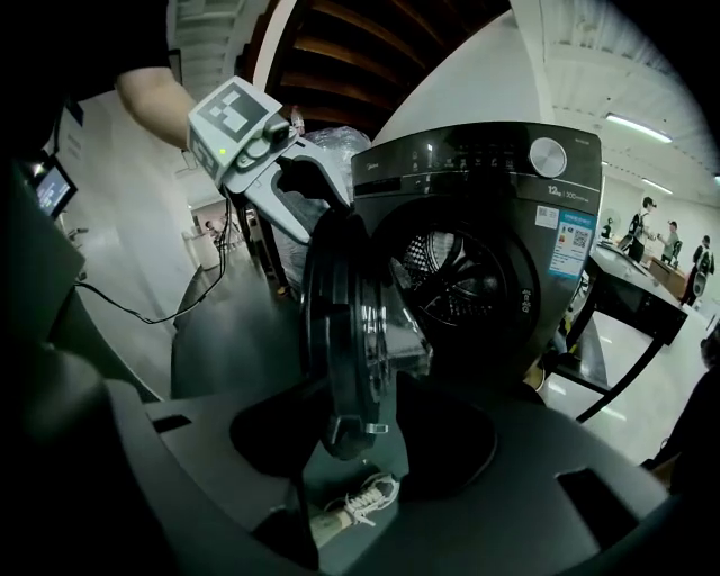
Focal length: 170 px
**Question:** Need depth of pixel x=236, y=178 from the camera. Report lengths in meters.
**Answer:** Pixel x=236, y=178 sits about 0.135 meters away.

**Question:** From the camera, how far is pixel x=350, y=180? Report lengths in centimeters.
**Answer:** Roughly 76.5 centimeters.

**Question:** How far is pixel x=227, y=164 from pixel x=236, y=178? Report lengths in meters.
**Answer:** The distance is about 0.027 meters.

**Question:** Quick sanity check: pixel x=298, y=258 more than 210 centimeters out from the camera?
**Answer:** no

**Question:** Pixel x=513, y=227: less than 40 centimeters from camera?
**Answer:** yes

